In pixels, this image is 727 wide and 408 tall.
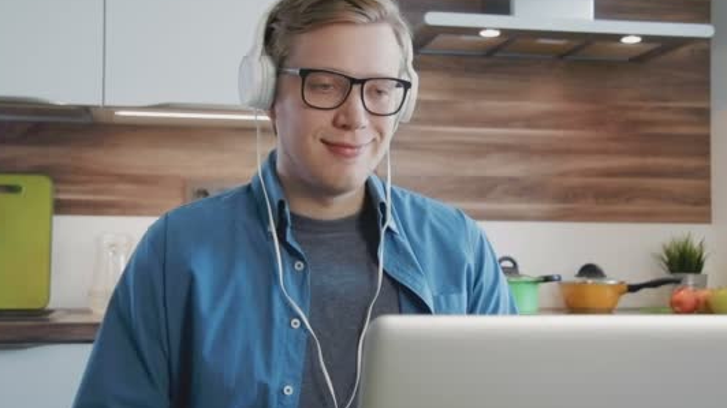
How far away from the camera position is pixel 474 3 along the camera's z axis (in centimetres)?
358

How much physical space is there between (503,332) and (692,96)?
3.21 m

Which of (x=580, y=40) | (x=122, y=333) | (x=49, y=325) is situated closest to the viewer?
(x=122, y=333)

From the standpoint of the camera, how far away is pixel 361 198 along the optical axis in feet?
5.24

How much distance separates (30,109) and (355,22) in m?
1.96

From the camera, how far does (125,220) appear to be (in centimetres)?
332

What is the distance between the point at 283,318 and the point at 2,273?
1.89 meters

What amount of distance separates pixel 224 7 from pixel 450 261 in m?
1.67

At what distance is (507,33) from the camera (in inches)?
127

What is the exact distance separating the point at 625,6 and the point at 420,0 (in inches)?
29.2

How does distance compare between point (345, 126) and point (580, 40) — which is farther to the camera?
point (580, 40)

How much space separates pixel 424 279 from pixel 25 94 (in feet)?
5.81

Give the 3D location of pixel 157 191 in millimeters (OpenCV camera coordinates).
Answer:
(-638, -38, 3343)

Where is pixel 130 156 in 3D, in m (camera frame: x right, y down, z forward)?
(-0.72, -0.15, 3.34)

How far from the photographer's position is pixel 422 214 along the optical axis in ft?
5.50

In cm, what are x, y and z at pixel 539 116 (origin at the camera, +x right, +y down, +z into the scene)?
(59, -29, 363)

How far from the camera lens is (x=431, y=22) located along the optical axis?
3117 millimetres

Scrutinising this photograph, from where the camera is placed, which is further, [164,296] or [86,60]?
[86,60]

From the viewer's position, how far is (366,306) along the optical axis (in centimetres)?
151

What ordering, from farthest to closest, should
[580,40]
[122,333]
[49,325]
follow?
[580,40] → [49,325] → [122,333]

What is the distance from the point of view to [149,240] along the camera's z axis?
1.52 metres

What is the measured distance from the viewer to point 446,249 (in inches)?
64.6

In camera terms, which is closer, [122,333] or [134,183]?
[122,333]
